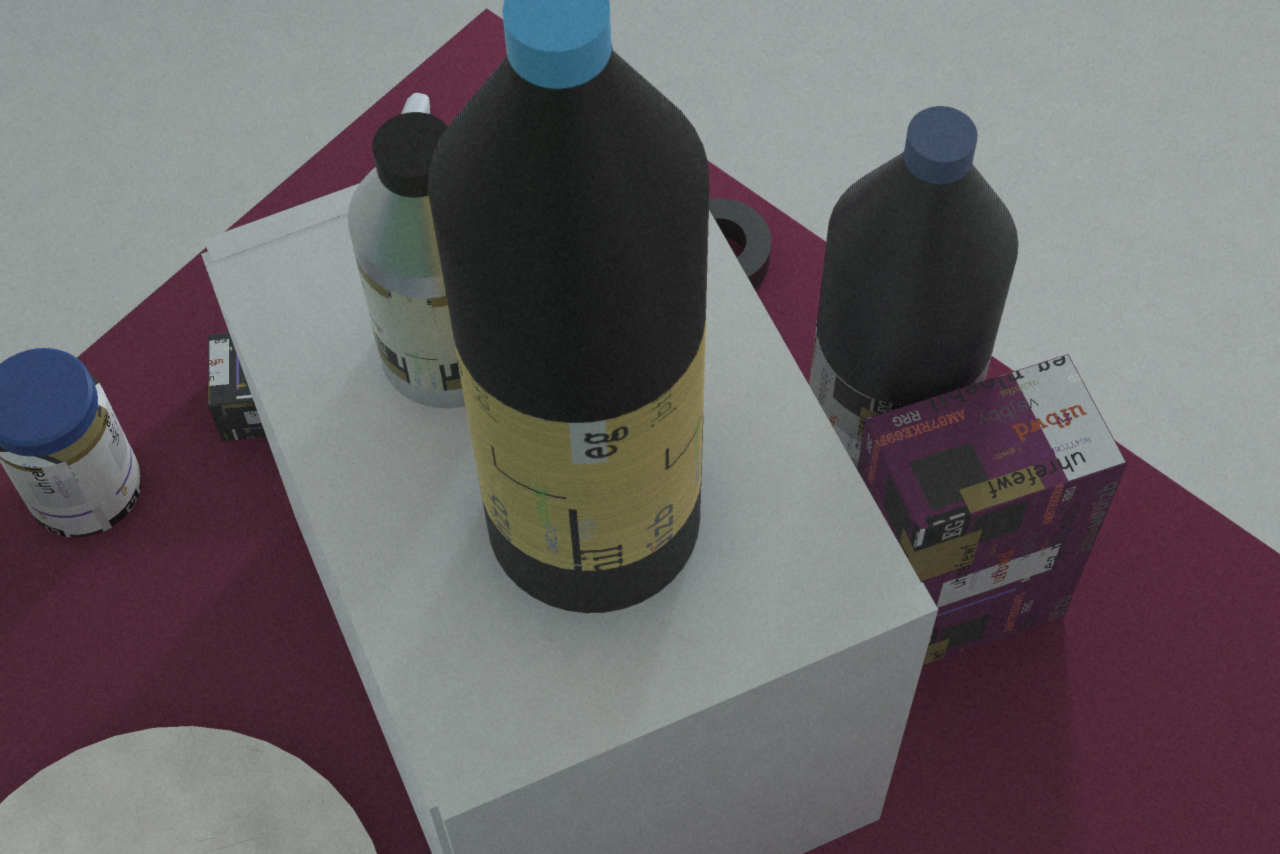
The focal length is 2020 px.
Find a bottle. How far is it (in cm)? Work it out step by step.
Location: (911, 279)
Edge pixels: (822, 278), (1005, 300)
Span in the image = √((1005 - 822)² + (300 - 278)²) = 184 px
True span ≈ 8.4 cm
Depth = focal length × true span / span in the image = 2020 × 8.4 / 184 = 92.2 cm
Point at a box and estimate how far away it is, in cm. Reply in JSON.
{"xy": [995, 497], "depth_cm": 93.1}
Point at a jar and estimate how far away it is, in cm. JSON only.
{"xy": [64, 444], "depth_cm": 104.0}
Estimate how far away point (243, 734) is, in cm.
106.5
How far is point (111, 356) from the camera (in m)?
1.181
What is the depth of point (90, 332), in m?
2.292
